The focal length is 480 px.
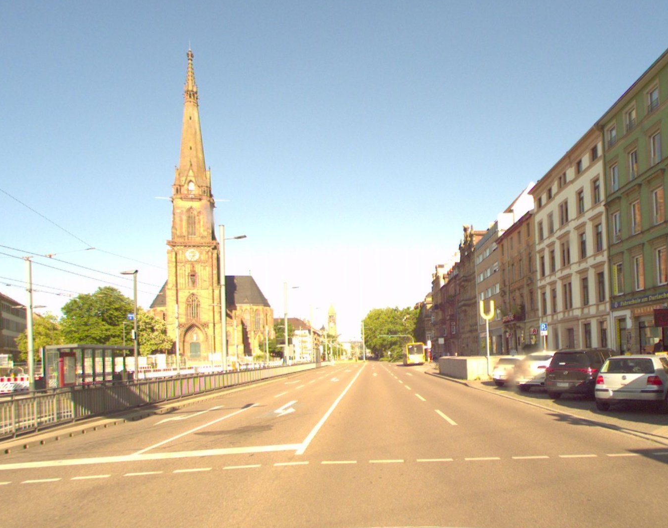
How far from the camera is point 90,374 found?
39.9 m

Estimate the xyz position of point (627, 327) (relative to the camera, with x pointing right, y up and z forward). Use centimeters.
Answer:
(1901, -388, 2877)

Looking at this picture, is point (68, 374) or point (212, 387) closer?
point (212, 387)

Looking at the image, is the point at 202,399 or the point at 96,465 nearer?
the point at 96,465

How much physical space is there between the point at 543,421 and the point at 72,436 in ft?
36.4

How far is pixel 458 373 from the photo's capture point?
28770mm

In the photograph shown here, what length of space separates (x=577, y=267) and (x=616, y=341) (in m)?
8.04

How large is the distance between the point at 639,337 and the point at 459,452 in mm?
26957

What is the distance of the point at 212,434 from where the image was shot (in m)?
10.5

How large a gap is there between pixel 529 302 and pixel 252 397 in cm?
3512

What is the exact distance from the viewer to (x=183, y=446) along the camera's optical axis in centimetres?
904

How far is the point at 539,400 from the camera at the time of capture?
14255 millimetres

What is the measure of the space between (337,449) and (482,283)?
64.5 m

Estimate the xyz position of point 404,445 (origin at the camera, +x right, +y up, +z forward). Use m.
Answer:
(1.17, -2.96, 7.61)

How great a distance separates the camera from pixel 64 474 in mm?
7367

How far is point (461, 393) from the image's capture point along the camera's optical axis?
59.5 feet

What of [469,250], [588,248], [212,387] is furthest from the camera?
[469,250]

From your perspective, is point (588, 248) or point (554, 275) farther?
point (554, 275)

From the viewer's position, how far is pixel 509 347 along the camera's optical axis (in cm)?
5366

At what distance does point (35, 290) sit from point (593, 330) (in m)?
35.8

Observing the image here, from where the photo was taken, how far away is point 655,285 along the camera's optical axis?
26.0 meters

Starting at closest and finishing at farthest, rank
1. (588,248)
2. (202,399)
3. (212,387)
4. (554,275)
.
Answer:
1. (202,399)
2. (212,387)
3. (588,248)
4. (554,275)

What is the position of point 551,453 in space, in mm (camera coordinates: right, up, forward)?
(3272, -2786, 6582)
